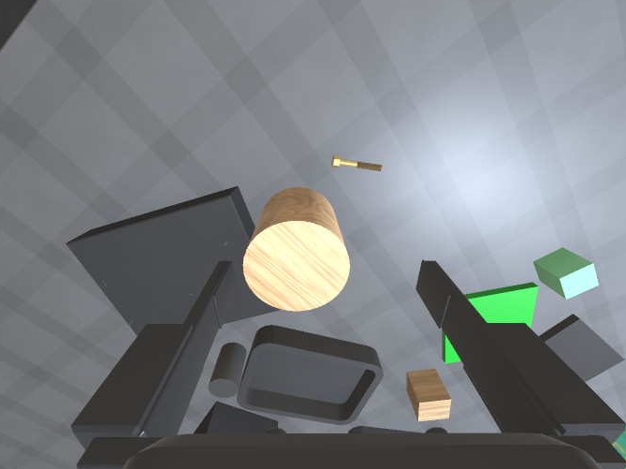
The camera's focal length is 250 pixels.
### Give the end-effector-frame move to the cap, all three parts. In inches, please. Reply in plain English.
Should be 2.8 inches to the left, 3.8 inches down and 0.5 inches forward.

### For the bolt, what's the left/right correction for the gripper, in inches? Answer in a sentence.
It comes to 0.7 inches to the right.

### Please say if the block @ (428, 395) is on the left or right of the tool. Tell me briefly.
Right, judging by the image.

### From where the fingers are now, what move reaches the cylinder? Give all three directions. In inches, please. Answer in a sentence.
Move the gripper 0.6 inches to the left, 0.9 inches up and 0.5 inches back.

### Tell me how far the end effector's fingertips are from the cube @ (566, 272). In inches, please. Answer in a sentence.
The fingertips are 6.4 inches from the cube @ (566, 272).

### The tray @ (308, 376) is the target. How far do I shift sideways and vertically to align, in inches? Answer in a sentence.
Shift 0.4 inches to the left and 5.4 inches down.

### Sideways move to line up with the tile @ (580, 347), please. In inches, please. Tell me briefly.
8.8 inches to the right.

